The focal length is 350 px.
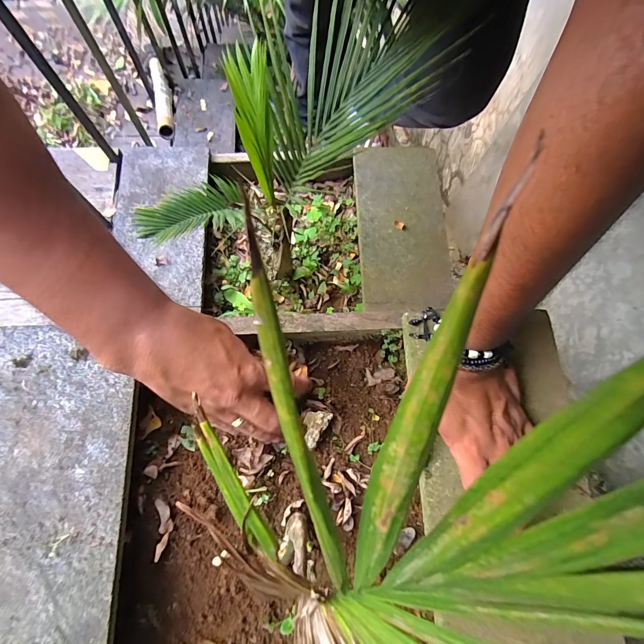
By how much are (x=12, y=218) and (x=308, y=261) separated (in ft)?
1.62

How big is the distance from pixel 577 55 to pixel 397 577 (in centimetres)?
23.4

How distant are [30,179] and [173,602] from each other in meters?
0.37

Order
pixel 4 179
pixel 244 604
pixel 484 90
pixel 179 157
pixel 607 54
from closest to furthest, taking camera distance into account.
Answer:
1. pixel 607 54
2. pixel 4 179
3. pixel 244 604
4. pixel 484 90
5. pixel 179 157

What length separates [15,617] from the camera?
0.881 ft

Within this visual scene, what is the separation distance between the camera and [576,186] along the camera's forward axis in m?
0.18

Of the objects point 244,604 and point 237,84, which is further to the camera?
point 237,84

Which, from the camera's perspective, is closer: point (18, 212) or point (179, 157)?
point (18, 212)

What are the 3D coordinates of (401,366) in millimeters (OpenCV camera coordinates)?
(91, 51, 400)

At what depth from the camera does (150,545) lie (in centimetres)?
33.2

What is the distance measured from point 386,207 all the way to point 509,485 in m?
0.59

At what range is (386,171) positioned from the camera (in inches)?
24.69

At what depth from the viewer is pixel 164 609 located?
32.6cm

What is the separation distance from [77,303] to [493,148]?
1034 millimetres

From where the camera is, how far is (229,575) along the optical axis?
1.094 feet

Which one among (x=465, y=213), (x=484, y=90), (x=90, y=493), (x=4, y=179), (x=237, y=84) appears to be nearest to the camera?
(x=4, y=179)

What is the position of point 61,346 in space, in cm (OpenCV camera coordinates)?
(-24.6, 2.3, 33.0)

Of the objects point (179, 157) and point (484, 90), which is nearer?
point (484, 90)

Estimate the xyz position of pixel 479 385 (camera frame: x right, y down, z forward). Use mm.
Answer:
(133, 54, 294)

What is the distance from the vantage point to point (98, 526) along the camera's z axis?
0.954ft

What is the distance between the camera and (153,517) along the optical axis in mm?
335

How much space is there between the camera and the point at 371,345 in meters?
0.42

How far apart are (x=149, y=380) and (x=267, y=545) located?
0.17 meters
